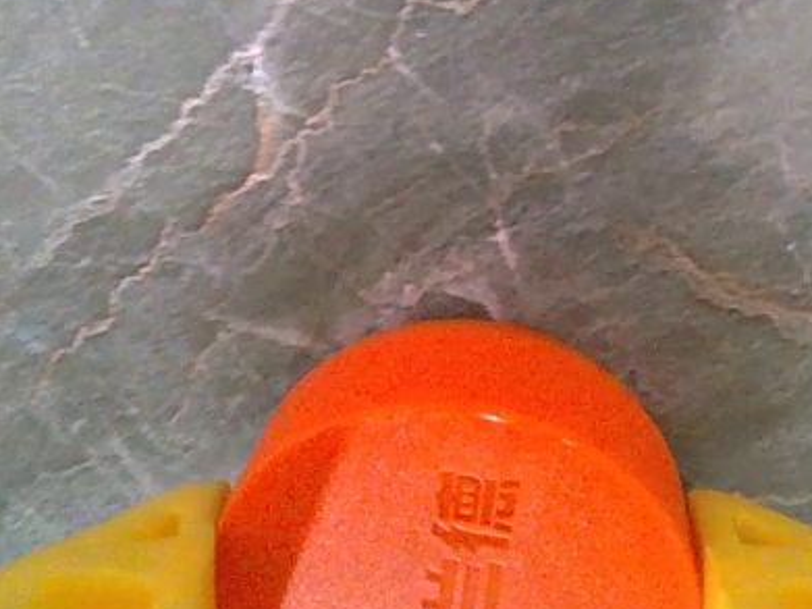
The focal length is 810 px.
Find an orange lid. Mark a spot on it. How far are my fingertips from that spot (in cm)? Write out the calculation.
Where the fingertips would meet: at (474, 537), depth ≈ 9.3 cm
Orange lid: at (455, 560), depth ≈ 7.6 cm
Ahead = object depth − fingertip depth = 7.6 − 9.3 = -1.7 cm
Right of the fingertips ≈ -0.2 cm
Down from the fingertips ≈ -0.4 cm
Straight-line distance = √(ahead² + right² + down²) = √((-1.7)² + (-0.2)² + (-0.4)²) = 1.8 cm
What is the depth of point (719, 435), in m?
0.093
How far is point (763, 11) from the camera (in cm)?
7.8
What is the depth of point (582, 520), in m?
0.074
